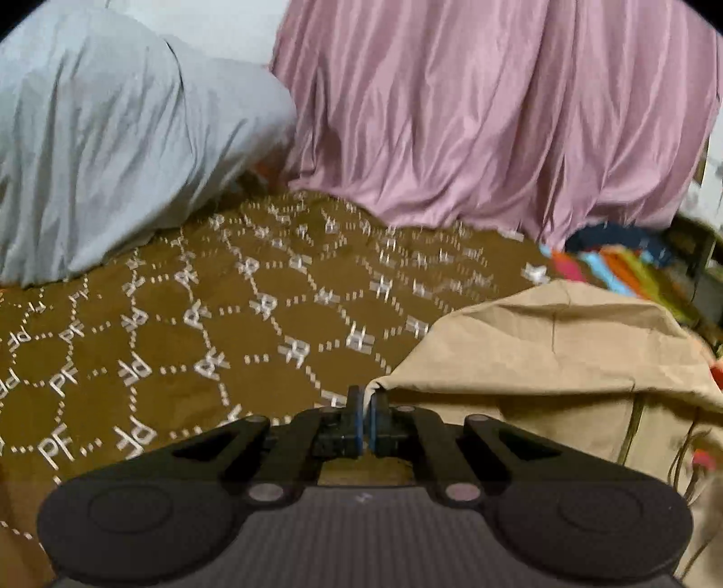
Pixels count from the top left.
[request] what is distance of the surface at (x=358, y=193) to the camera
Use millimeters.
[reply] Maybe 729 mm.
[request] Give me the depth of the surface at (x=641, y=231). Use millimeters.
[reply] Approximately 912 mm.
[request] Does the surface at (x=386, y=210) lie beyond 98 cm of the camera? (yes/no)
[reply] No.
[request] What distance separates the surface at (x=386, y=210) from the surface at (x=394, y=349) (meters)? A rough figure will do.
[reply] Straight line: 0.43 m.
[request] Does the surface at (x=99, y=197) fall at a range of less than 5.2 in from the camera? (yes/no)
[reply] No.
